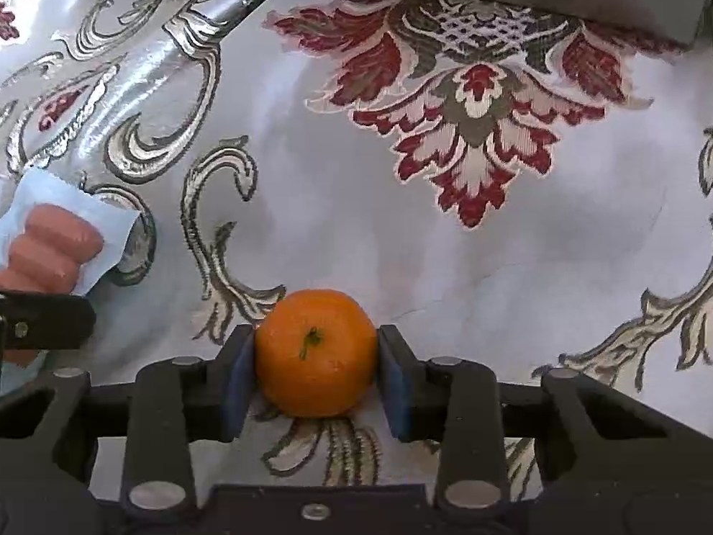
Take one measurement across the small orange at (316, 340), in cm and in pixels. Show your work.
True span ≈ 3.3 cm
Endpoints: (316, 289), (316, 417)
Apparent span = 417 − 289 = 128 px
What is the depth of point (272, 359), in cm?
12.8
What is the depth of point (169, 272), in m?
0.193
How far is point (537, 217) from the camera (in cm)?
16.0
